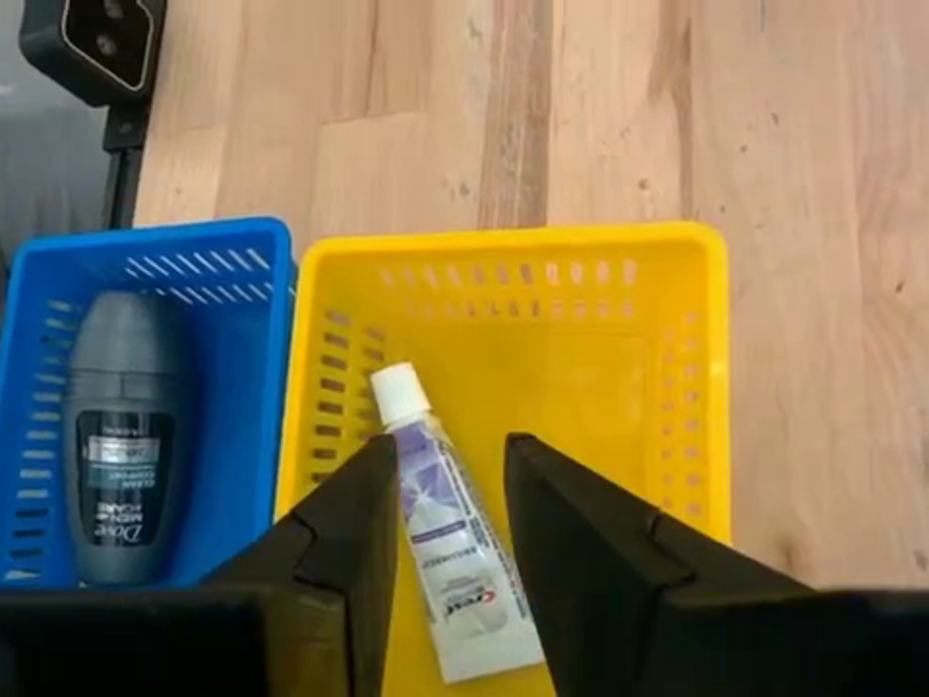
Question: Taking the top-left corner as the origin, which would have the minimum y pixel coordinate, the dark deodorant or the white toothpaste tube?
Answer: The dark deodorant

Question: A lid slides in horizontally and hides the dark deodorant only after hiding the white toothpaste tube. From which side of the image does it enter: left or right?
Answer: Right

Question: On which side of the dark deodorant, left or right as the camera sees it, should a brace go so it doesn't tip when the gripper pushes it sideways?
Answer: Left

